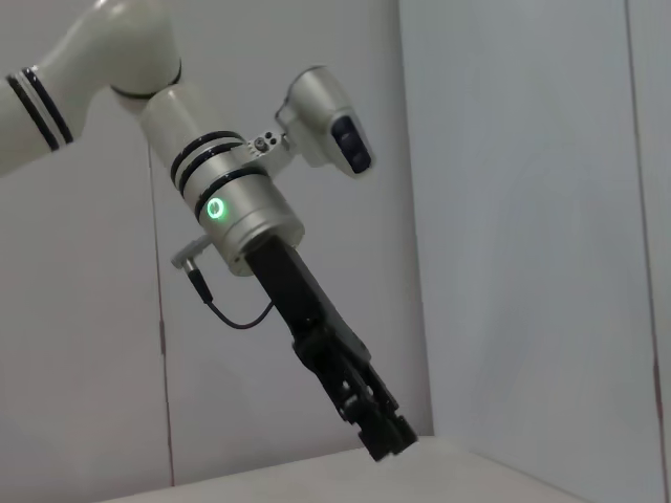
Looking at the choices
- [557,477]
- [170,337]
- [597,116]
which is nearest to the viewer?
[597,116]

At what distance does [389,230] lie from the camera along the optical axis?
90.9 centimetres

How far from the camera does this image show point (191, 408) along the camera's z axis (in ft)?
2.65

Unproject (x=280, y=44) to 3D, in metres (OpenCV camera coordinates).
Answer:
(-0.084, -0.284, 0.865)

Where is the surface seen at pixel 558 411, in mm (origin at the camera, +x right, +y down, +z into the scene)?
(222, 162, 657)

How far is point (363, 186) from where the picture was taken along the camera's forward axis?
89.9 cm

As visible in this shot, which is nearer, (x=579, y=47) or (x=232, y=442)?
(x=579, y=47)

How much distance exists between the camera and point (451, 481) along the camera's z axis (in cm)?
72.4

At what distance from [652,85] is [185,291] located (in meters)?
0.57

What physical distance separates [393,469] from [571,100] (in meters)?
0.47

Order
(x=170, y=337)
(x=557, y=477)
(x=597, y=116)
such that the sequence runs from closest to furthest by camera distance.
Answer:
(x=597, y=116) → (x=557, y=477) → (x=170, y=337)

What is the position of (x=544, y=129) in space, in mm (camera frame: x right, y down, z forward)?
(200, -123, 634)

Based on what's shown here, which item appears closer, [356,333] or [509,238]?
[509,238]

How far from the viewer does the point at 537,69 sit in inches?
25.10

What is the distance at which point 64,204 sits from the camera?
0.77 m

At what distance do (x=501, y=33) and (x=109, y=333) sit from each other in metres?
0.57

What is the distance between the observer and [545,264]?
65.1 centimetres

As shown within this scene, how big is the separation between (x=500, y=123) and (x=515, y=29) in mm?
96

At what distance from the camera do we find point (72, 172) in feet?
2.53

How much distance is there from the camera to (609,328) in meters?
0.58

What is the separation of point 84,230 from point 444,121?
18.20 inches

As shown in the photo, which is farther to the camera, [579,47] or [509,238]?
[509,238]

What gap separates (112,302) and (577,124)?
0.56 m
